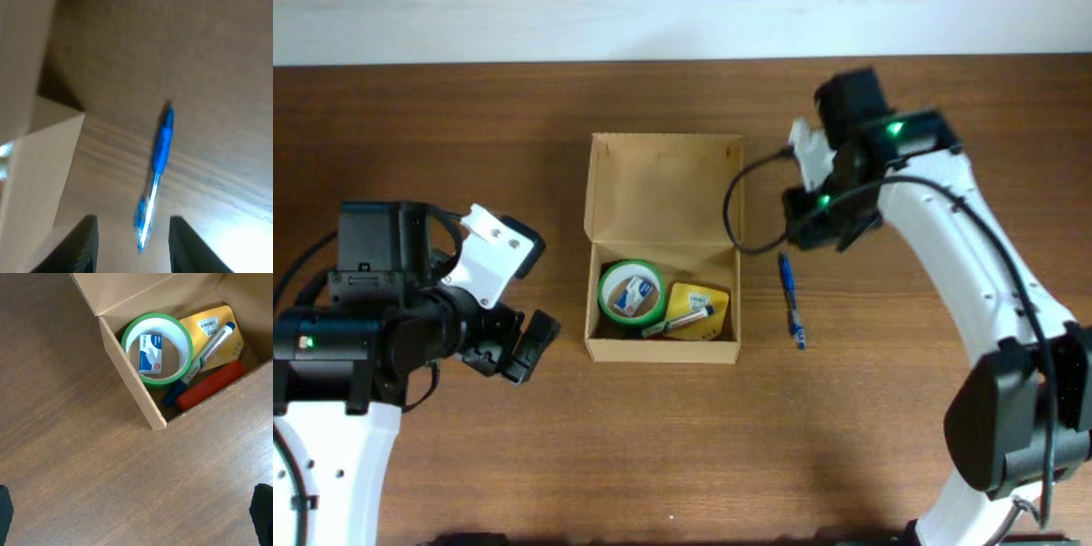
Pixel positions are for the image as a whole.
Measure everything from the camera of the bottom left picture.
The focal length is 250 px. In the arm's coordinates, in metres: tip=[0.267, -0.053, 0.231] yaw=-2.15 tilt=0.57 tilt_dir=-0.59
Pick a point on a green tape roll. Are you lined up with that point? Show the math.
Green tape roll: pixel (157, 318)
Going straight down, the gripper lands at: (131, 454)
Error right in the image ≈ 0.030 m
Error up in the image ≈ 0.170 m
Image right, in the arm's axes = (cos(yaw), sin(yaw)) = (cos(-2.15), sin(-2.15)) = (-0.547, -0.837)
Image up, in the arm's axes = (-sin(yaw), cos(yaw)) = (0.837, -0.547)
Move = error right · image right + error up · image up = 0.030 · (-0.547, -0.837) + 0.170 · (0.837, -0.547) = (0.126, -0.118) m
New position = tip + move = (0.267, -0.053) + (0.126, -0.118) = (0.393, -0.171) m
Distance to move = √(0.126² + (-0.118)²) = 0.173 m
Lined up (within 0.02 m)? 0.173 ≥ 0.02, so no
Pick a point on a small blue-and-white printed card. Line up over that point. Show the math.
Small blue-and-white printed card: pixel (151, 355)
Going straight down, the gripper lands at: (131, 454)
Error right in the image ≈ 0.025 m
Error up in the image ≈ 0.133 m
Image right, in the arm's axes = (cos(yaw), sin(yaw)) = (cos(-2.15), sin(-2.15)) = (-0.547, -0.837)
Image up, in the arm's axes = (-sin(yaw), cos(yaw)) = (0.837, -0.547)
Move = error right · image right + error up · image up = 0.025 · (-0.547, -0.837) + 0.133 · (0.837, -0.547) = (0.098, -0.094) m
New position = tip + move = (0.267, -0.053) + (0.098, -0.094) = (0.365, -0.147) m
Distance to move = √(0.098² + (-0.094)²) = 0.136 m
Lined up before the move (within 0.02 m)? 0.136 ≥ 0.02, so no
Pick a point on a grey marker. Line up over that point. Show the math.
Grey marker: pixel (214, 343)
Going straight down, the gripper lands at: (131, 454)
Error right in the image ≈ 0.109 m
Error up in the image ≈ 0.150 m
Image right, in the arm's axes = (cos(yaw), sin(yaw)) = (cos(-2.15), sin(-2.15)) = (-0.547, -0.837)
Image up, in the arm's axes = (-sin(yaw), cos(yaw)) = (0.837, -0.547)
Move = error right · image right + error up · image up = 0.109 · (-0.547, -0.837) + 0.150 · (0.837, -0.547) = (0.066, -0.173) m
New position = tip + move = (0.267, -0.053) + (0.066, -0.173) = (0.333, -0.226) m
Distance to move = √(0.066² + (-0.173)²) = 0.185 m
Lined up before the move (within 0.02 m)? 0.185 ≥ 0.02, so no
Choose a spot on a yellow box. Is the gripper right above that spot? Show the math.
Yellow box: pixel (210, 325)
Going straight down, the gripper lands at: (131, 454)
Error right in the image ≈ 0.108 m
Error up in the image ≈ 0.179 m
Image right, in the arm's axes = (cos(yaw), sin(yaw)) = (cos(-2.15), sin(-2.15)) = (-0.547, -0.837)
Image up, in the arm's axes = (-sin(yaw), cos(yaw)) = (0.837, -0.547)
Move = error right · image right + error up · image up = 0.108 · (-0.547, -0.837) + 0.179 · (0.837, -0.547) = (0.091, -0.188) m
New position = tip + move = (0.267, -0.053) + (0.091, -0.188) = (0.358, -0.241) m
Distance to move = √(0.091² + (-0.188)²) = 0.209 m
Lined up (within 0.02 m)? 0.209 ≥ 0.02, so no
